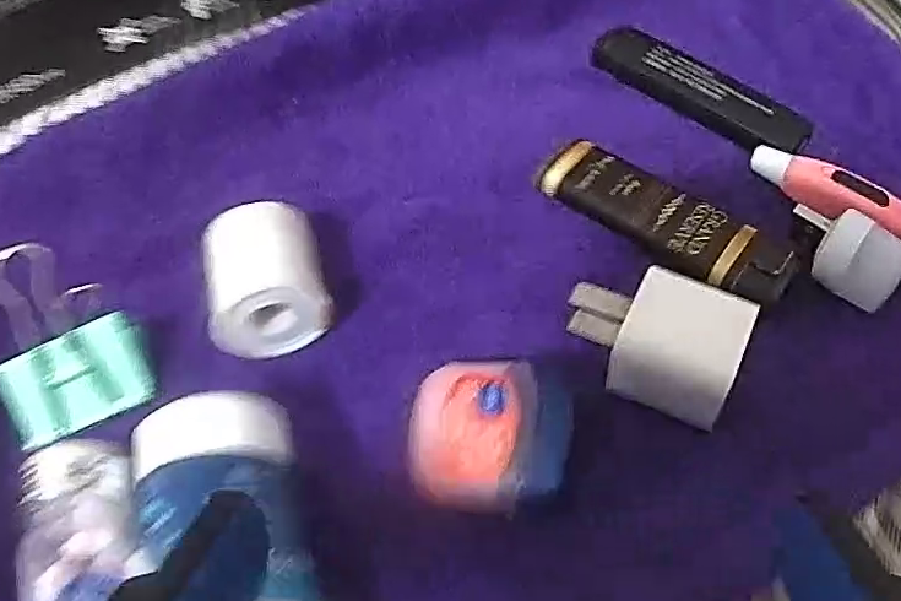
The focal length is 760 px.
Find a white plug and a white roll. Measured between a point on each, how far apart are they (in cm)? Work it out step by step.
White plug: pixel (677, 345), depth ≈ 16.6 cm
White roll: pixel (270, 280), depth ≈ 17.9 cm
Gap in the image plane ≈ 9.8 cm
Depth gap = 17.9 − 16.6 = 1.3 cm
Total distance = √(gap in the image plane² + depth gap²) = √(9.8² + 1.3²) = 9.9 cm
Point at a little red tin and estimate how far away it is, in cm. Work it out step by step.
Pixel: (490, 449)
Edge pixels: (407, 437), (570, 437)
Size in the image = 570 − 407 = 163 px
Actual size ≈ 3.6 cm
Depth = focal length × actual size ÷ size in the image = 760 × 3.6 ÷ 163 = 16.8 cm
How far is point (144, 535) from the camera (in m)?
0.135
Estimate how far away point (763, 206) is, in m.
0.220
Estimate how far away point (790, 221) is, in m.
0.217
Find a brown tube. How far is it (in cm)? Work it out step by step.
Pixel: (665, 222)
Edge pixels: (545, 166), (790, 281)
Size in the image = √((790 − 545)² + (281 − 166)²) = 271 px
Actual size ≈ 7.7 cm
Depth = focal length × actual size ÷ size in the image = 760 × 7.7 ÷ 271 = 21.6 cm
